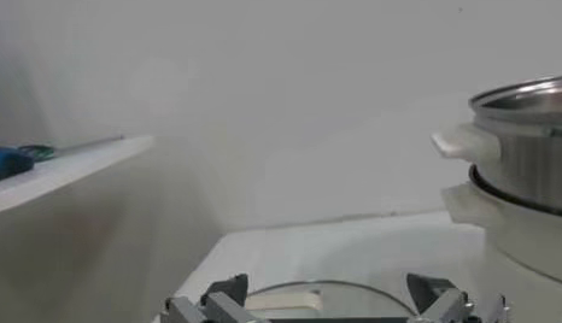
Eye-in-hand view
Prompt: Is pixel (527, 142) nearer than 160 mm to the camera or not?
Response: no

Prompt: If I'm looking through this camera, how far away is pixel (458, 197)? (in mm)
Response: 363 mm

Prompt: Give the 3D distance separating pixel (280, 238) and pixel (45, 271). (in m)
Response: 0.548 m

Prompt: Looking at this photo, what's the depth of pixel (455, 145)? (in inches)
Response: 12.7 in

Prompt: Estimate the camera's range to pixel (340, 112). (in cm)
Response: 67.4 cm

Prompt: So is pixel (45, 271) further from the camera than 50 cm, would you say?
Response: yes

